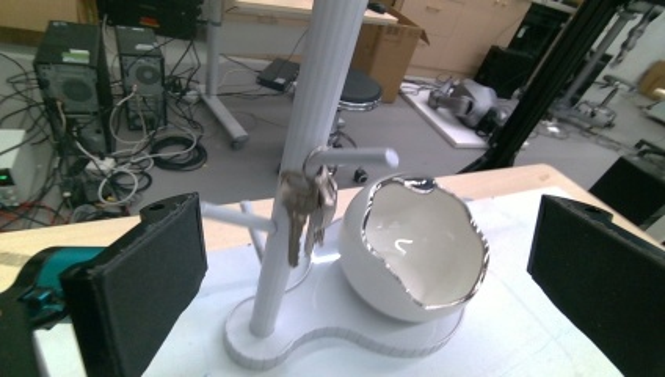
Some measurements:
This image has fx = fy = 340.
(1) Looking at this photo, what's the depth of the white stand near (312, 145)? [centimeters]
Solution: 15.9 cm.
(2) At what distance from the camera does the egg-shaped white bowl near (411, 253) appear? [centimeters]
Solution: 35.3 cm.
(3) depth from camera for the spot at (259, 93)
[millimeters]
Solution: 2071 mm.
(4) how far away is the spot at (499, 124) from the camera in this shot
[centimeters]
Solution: 224.0 cm.
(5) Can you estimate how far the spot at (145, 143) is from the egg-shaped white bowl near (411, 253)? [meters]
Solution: 1.401 m.
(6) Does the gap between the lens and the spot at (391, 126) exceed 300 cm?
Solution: No.
